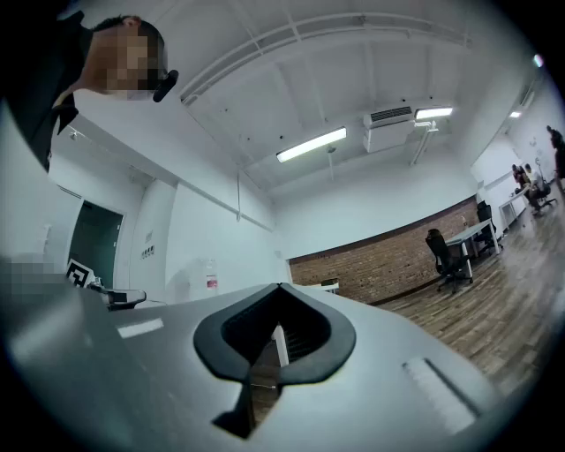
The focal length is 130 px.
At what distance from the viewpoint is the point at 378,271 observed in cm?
208.6

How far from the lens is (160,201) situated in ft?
3.358

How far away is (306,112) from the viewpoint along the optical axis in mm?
1722

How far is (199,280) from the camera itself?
83.2 cm

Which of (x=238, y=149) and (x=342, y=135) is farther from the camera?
(x=238, y=149)

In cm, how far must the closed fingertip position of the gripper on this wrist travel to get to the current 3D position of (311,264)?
271.9

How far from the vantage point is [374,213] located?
2.287m

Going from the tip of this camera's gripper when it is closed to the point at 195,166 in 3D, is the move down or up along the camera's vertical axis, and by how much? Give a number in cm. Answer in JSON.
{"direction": "up", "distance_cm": 67.3}

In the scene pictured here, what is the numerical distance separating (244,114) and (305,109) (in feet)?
2.961

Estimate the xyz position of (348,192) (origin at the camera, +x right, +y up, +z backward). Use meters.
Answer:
(1.341, 0.572, -2.601)

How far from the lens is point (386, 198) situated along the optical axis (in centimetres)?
225.3

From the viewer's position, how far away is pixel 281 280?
253.3 centimetres

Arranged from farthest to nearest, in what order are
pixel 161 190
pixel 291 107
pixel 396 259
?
pixel 396 259 → pixel 291 107 → pixel 161 190

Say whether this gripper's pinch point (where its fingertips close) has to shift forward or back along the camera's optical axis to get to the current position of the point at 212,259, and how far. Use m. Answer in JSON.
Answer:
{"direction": "forward", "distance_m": 0.869}

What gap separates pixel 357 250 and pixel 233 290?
223.4 centimetres

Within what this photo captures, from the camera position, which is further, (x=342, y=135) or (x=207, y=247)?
(x=342, y=135)

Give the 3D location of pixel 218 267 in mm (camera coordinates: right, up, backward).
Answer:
(-710, -527, -1321)

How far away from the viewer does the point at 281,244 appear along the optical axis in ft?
9.319

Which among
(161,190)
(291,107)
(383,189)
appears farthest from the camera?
(383,189)

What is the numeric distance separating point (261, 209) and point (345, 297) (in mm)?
2345

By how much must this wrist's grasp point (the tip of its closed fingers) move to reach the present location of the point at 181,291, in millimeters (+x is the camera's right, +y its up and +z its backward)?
(-834, -542, -752)

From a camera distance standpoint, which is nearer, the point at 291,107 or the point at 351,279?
the point at 291,107

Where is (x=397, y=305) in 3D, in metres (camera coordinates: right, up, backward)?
(1.898, -1.430, -1.594)

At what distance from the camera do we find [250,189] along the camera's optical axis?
242.6cm

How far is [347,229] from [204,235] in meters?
2.350

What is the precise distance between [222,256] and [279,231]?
1651 mm

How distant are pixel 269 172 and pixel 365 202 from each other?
80.16 inches
